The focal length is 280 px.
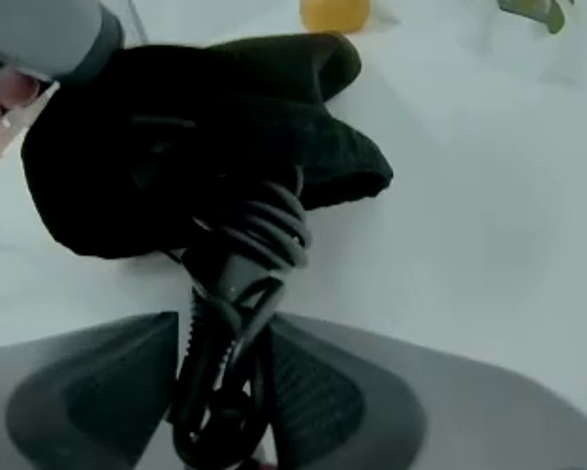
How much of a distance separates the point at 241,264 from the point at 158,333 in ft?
0.131

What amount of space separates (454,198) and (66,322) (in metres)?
0.253

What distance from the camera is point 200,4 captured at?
54.9 cm

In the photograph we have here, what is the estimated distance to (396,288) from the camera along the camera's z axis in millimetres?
155

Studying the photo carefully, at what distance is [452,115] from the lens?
231mm

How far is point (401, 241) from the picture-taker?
6.65 inches

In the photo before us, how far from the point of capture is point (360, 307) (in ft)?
0.491

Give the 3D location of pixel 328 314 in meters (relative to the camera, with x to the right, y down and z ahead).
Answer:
(0.018, 0.040, 0.148)

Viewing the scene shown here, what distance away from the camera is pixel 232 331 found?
0.339 feet

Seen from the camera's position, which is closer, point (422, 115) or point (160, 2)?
point (422, 115)

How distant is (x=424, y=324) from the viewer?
14.4 cm

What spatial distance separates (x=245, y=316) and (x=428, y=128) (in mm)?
207

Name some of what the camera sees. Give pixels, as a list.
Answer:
- bag [175,145]

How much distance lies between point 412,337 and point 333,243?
0.064 meters

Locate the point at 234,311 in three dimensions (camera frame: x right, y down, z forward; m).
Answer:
(-0.021, 0.028, 0.104)

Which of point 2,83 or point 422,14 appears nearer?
point 2,83

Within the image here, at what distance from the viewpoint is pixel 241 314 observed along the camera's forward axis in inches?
4.13

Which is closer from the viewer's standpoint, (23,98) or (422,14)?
(23,98)
